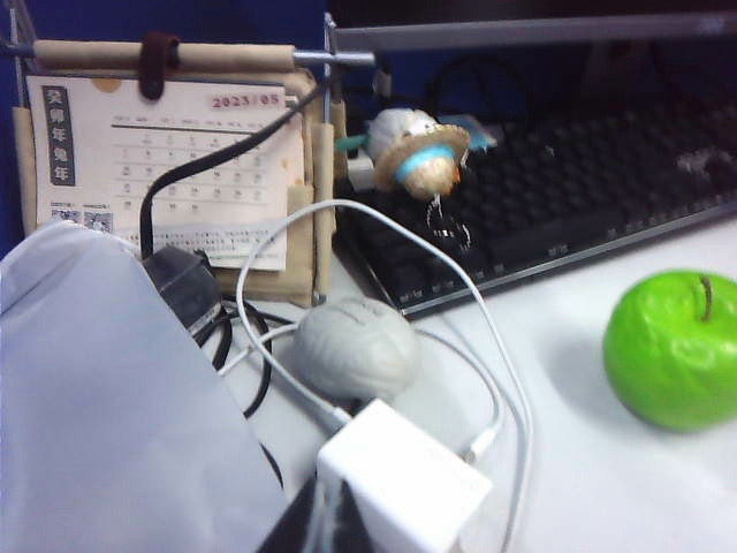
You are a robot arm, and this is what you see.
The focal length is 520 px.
Q1. depth from camera for the desk calendar at (133, 148)
No need to be exact. Reply in plain English.
A1. Along the camera's viewing axis, the desk calendar at (133, 148) is 328 millimetres out.

Q2. I need to know: is point (310, 407) over 600 millimetres from the camera? (Y/N)
A2. N

Q3. Point (433, 207) is how far from point (342, 191)? No need to be exact. Reply in plain English.
A3. The distance from point (342, 191) to point (433, 207) is 72 millimetres.

Q4. How much distance separates the camera from point (191, 530)? No need to be exact. Reply in plain English.
A4. From the viewpoint of this photo, point (191, 530) is 187 millimetres away.

Q5. Find the distance between point (433, 207) and the camera. No need to be exact. Reply in plain English.
A5. In this image, the depth of point (433, 207) is roughly 385 millimetres.

Q6. Tell me the distance between the camera and point (149, 66). No need to be exact. Reply in plain English.
A6. The photo places point (149, 66) at a depth of 309 millimetres.

